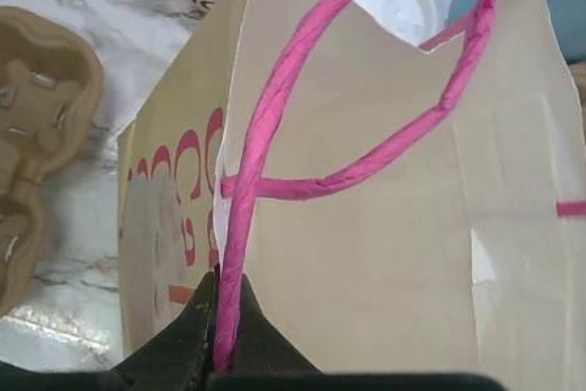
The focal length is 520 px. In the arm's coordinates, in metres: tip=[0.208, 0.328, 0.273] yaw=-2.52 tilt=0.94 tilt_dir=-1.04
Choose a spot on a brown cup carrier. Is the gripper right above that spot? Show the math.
Brown cup carrier: at (16, 79)
Spot straight below the gripper: (202, 266)
Gap right in the image ≈ -0.139 m
Gap up in the image ≈ 0.143 m
Image right, in the arm's axes = (cos(yaw), sin(yaw)) = (cos(-2.52), sin(-2.52)) = (-0.813, -0.582)
Image up, in the arm's axes = (-sin(yaw), cos(yaw)) = (0.582, -0.813)
Move = gap right × image right + gap up × image up = -0.139 × (-0.813, -0.582) + 0.143 × (0.582, -0.813) = (0.196, -0.035) m
Goal = tip + move = (0.208, 0.328) + (0.196, -0.035) = (0.404, 0.293) m
Distance to move = √(0.196² + (-0.035)²) = 0.199 m
Lined up (within 0.02 m)? 0.199 ≥ 0.02, so no
